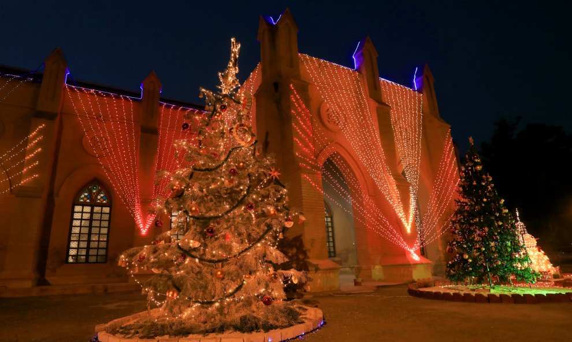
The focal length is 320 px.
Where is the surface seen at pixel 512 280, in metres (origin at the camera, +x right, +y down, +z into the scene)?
(7.57, 3.66, 10.76)

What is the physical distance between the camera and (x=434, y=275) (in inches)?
646

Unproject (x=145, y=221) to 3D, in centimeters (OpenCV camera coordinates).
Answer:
(-616, 223, 1412)

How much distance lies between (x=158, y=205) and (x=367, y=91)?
12912 millimetres

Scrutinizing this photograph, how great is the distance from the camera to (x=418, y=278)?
12.9 m

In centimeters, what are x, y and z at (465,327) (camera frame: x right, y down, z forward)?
(272, 236, 488)

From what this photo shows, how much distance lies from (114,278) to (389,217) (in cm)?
1231

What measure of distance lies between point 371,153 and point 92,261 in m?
13.7

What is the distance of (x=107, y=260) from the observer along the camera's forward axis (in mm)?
14328

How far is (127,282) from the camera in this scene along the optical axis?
13.5 m

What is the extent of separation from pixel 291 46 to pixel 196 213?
10.8 meters

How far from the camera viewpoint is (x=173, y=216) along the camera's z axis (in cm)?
1630

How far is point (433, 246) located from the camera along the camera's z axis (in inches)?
661

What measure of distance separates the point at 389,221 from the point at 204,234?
1030cm

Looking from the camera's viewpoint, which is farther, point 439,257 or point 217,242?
point 439,257

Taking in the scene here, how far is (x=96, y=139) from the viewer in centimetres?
1534

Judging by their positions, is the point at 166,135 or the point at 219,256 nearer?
the point at 219,256

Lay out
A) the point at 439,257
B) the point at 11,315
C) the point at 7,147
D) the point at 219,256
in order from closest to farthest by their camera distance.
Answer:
1. the point at 219,256
2. the point at 11,315
3. the point at 7,147
4. the point at 439,257

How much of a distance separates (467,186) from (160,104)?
48.5 feet

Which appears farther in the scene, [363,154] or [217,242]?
[363,154]

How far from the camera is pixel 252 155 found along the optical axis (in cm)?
603

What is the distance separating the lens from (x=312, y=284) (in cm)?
1059

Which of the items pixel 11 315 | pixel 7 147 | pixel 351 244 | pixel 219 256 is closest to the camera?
pixel 219 256
